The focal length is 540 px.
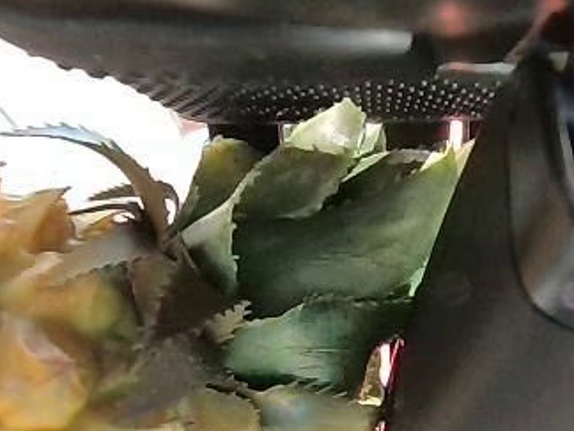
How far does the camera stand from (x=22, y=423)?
0.08 metres

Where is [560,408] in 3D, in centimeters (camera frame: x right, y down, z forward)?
(3.3, 2.3, 5.9)

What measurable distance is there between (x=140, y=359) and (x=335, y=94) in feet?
0.15

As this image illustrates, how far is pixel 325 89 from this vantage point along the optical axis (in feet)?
0.24

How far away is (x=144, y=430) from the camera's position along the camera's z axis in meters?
0.08

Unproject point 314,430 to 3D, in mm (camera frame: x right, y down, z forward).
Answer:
(4, 35, 84)

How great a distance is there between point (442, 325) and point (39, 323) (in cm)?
5.5

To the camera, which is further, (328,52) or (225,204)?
(225,204)

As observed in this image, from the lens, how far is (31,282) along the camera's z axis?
0.264 feet

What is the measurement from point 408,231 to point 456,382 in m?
0.03

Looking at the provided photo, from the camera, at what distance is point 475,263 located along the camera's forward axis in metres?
0.06

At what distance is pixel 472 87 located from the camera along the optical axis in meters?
0.07

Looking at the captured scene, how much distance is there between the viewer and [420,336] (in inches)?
2.79

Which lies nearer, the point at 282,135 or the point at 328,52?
the point at 328,52

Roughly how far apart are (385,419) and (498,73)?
0.06 meters

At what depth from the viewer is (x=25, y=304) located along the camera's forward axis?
79 mm

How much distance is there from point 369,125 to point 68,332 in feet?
0.17

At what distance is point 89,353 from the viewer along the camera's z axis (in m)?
0.08

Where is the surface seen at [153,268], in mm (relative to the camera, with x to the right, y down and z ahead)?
(-20, 8, 85)

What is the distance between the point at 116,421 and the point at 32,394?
0.038ft

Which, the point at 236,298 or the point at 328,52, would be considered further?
the point at 236,298
